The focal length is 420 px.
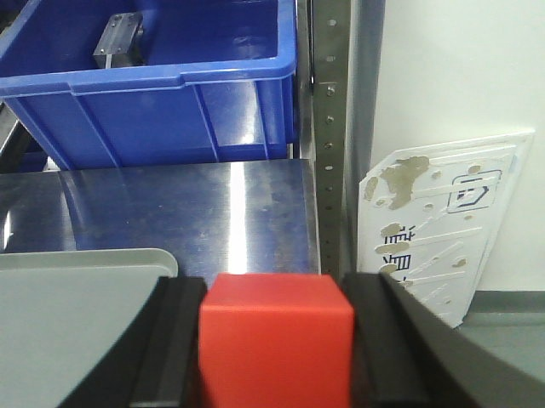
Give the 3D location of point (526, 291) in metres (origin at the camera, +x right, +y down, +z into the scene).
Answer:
(0.660, 0.268, 1.112)

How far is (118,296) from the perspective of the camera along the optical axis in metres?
0.413

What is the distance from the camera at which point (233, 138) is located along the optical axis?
0.533m

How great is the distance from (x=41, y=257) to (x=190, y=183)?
0.179 m

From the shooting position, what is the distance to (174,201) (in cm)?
50.6

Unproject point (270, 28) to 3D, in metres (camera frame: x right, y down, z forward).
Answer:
(-0.004, -0.292, 0.772)

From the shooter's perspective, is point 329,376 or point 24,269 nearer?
point 329,376

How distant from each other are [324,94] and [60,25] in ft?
1.284

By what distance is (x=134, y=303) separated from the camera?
0.406 meters

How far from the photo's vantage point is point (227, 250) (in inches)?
17.41

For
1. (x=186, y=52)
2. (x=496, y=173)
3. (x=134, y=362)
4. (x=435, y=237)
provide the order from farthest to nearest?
(x=435, y=237) > (x=496, y=173) > (x=186, y=52) > (x=134, y=362)

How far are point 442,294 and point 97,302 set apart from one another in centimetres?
90.8

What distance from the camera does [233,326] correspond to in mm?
89

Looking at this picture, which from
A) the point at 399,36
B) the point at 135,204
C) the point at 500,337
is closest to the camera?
the point at 135,204

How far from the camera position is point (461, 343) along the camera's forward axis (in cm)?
8.1

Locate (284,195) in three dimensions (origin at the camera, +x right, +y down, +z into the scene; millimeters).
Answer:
(15, 7, 492)

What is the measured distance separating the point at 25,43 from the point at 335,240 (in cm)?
61.6

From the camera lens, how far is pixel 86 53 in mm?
676

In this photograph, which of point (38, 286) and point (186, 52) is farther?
point (186, 52)

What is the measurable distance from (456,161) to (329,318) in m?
0.785

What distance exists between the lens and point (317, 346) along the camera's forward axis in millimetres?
91

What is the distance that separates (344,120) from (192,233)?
1.074 ft
